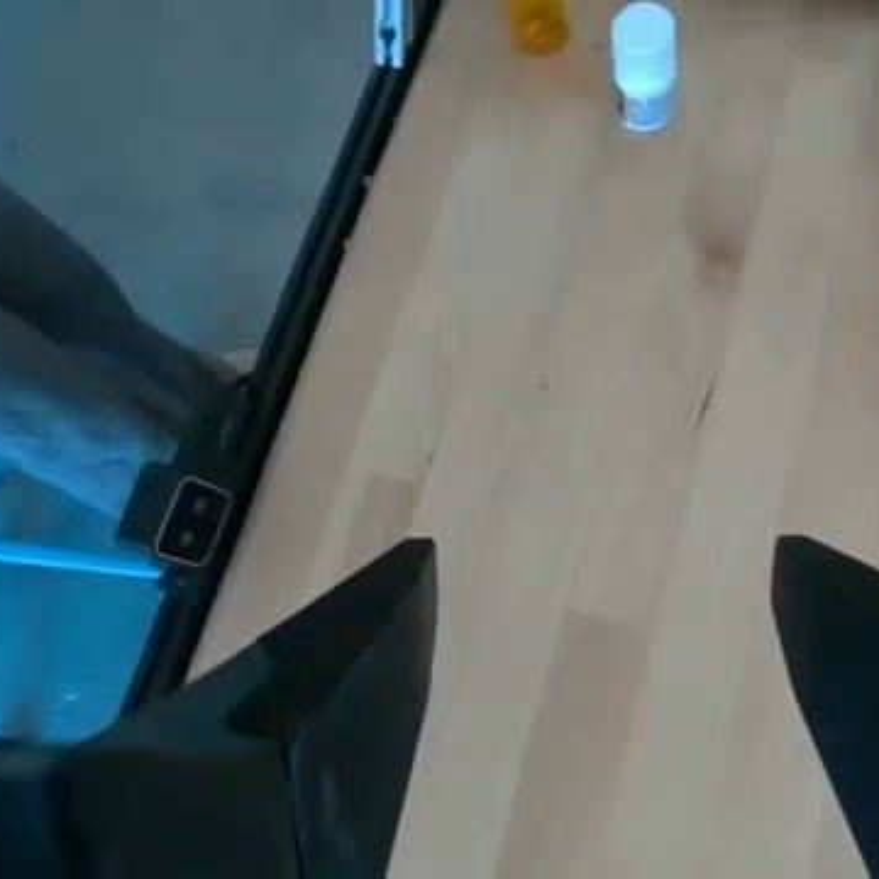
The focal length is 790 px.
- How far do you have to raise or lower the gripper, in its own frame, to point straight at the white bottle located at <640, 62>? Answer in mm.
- The up/down offset of the white bottle located at <640, 62> from the tool axis, in gripper coordinates, is 95 mm up.
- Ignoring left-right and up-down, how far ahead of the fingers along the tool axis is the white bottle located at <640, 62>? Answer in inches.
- I'd say 14.7 in.
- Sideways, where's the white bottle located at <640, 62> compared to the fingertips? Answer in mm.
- 40 mm right to line up with the white bottle located at <640, 62>.
